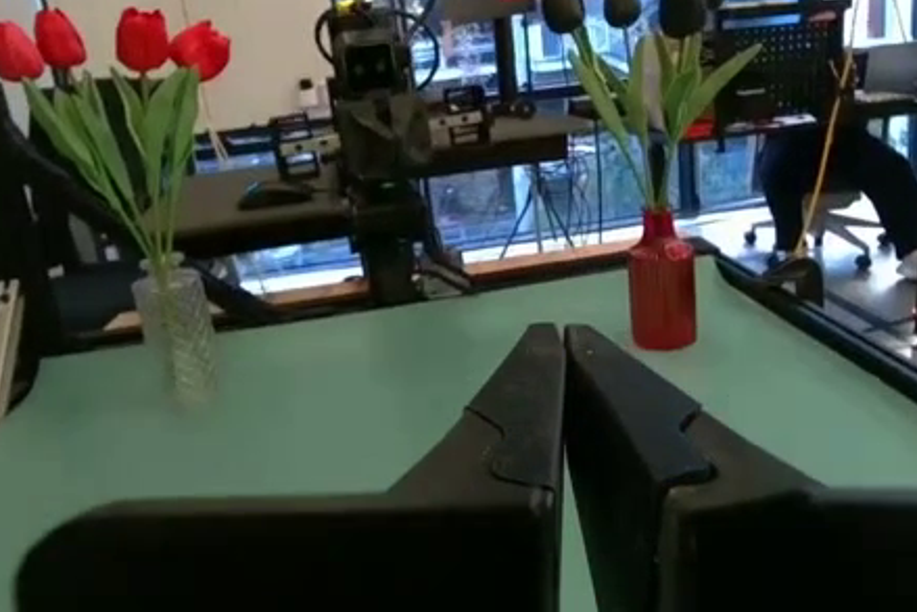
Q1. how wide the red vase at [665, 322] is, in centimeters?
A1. 6 cm.

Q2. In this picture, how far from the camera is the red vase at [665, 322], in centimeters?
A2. 60 cm.

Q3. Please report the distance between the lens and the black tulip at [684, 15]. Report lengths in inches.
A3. 18 in.

